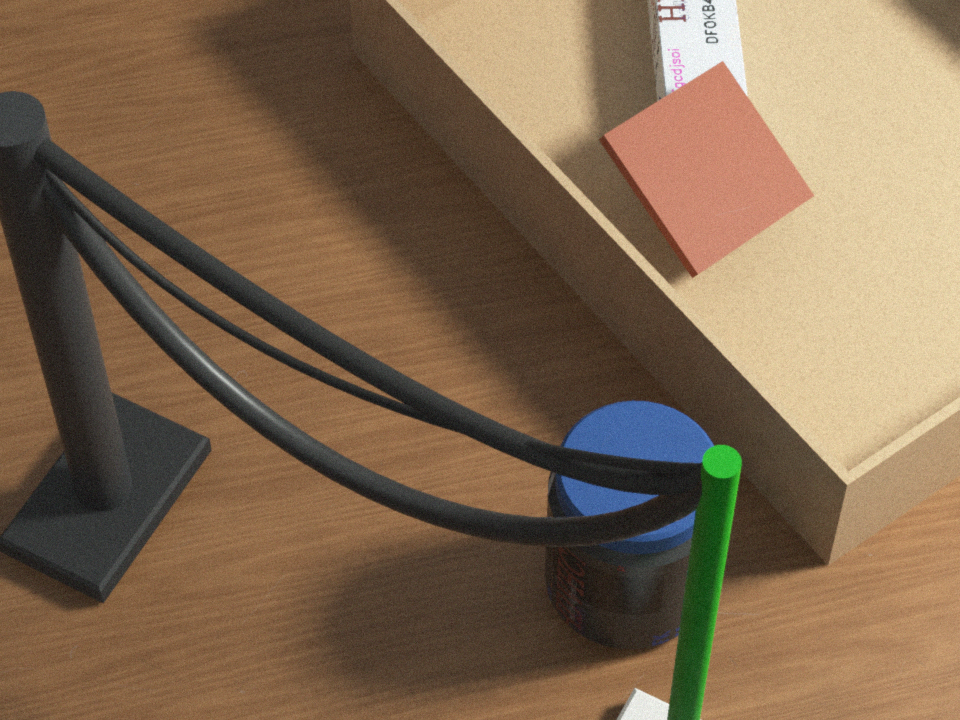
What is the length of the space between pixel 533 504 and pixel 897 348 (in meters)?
0.205

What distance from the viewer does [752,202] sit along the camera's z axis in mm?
1242

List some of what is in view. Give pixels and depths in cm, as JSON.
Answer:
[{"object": "tile", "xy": [706, 168], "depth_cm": 123.8}]

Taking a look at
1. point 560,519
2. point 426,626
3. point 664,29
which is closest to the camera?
point 560,519

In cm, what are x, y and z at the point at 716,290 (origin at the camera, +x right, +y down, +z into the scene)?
(12.1, -3.6, 125.9)

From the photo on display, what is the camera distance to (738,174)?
4.080ft

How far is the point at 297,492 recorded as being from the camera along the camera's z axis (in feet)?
3.925

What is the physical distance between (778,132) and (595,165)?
10.1cm

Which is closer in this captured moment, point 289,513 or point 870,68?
point 289,513

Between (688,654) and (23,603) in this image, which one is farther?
(23,603)

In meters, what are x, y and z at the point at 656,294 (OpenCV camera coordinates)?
(0.085, -0.032, 1.178)

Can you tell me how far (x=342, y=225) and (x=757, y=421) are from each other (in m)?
0.261

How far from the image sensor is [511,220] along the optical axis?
128.5 cm

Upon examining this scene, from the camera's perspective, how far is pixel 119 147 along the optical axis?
4.318 feet

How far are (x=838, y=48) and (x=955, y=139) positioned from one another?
0.086 metres

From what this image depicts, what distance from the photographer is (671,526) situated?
1065 millimetres

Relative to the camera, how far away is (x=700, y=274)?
1264 millimetres

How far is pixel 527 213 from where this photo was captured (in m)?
1.262
